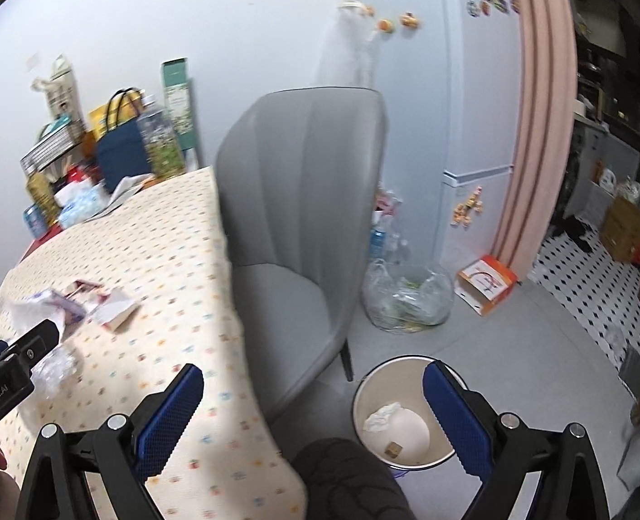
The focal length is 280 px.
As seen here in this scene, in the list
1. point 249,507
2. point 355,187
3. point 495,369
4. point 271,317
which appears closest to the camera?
point 249,507

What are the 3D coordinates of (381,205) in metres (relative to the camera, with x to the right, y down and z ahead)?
(0.270, -0.243, 1.193)

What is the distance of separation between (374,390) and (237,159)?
25.30 inches

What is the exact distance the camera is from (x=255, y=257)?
0.773 meters

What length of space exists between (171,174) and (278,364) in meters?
0.521

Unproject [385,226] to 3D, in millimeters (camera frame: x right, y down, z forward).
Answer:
(267, -139, 1113)

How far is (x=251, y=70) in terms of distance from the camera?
34.28 inches

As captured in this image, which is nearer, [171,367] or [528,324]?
[171,367]

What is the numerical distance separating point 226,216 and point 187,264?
1.412 ft

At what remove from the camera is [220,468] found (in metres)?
0.139

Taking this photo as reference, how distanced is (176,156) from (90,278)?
0.397 metres

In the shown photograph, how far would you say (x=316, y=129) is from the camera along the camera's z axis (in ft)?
1.825

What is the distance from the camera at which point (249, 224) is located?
2.387 feet

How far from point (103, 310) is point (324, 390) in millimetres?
836

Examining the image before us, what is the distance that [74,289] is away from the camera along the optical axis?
0.279 m

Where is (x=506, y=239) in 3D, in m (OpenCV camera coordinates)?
(0.899, -0.120, 1.122)

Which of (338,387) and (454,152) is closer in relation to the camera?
(454,152)

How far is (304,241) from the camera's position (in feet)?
2.221

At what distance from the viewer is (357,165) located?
437 mm

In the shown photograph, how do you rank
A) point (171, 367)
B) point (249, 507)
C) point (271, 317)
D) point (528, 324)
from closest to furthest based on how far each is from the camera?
1. point (249, 507)
2. point (171, 367)
3. point (271, 317)
4. point (528, 324)

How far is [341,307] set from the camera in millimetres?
551

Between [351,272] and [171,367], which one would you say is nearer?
[171,367]

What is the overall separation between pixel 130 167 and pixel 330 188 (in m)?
0.548
